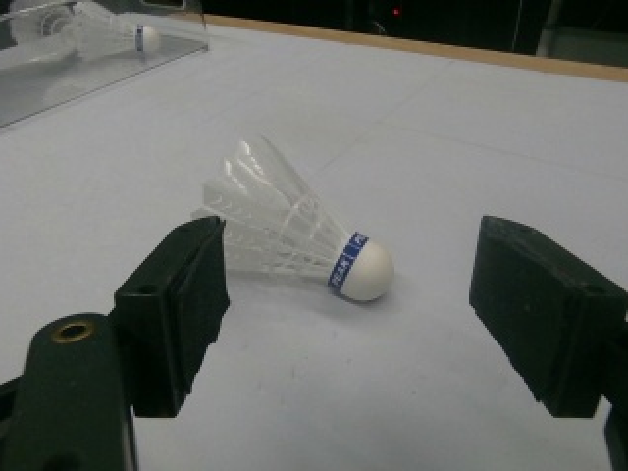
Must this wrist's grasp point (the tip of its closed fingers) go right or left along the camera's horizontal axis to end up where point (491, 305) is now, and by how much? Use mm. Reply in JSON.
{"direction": "right", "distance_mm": 31}

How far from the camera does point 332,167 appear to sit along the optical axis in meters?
0.265

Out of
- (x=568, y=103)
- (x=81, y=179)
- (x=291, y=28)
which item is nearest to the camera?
(x=81, y=179)

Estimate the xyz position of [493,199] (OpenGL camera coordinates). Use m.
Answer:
(0.097, 0.020, -0.230)

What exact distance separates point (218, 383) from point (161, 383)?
3.54 inches

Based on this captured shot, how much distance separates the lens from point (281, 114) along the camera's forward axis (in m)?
0.328

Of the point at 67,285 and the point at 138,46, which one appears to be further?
the point at 138,46

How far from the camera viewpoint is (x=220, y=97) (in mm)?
362

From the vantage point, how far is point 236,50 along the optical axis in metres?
0.461

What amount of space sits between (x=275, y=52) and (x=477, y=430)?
1.361 feet

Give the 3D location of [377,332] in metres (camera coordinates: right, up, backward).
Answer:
(0.025, -0.038, -0.168)

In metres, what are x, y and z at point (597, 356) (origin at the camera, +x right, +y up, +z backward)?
(0.049, -0.021, -0.074)

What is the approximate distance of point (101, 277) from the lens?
20.2 centimetres

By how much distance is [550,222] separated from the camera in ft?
0.697

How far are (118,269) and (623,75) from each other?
1.406ft

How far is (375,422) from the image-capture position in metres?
0.140

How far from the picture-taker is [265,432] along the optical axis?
0.140 meters

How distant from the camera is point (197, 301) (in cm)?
8.0

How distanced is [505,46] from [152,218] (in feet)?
5.240

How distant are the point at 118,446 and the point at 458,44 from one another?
1.818 meters

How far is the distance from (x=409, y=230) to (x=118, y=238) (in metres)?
0.151

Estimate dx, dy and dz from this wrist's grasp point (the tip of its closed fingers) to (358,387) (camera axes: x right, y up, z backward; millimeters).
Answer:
(6, -47, -38)

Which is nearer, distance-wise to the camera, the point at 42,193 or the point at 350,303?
the point at 350,303

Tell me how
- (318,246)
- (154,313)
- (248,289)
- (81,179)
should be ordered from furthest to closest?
(81,179) → (248,289) → (318,246) → (154,313)

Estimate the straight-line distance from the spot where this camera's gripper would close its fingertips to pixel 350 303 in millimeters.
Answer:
72

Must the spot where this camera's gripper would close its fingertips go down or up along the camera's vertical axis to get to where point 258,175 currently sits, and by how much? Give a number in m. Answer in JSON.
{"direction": "up", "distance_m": 0.031}

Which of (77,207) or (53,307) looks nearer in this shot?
(53,307)
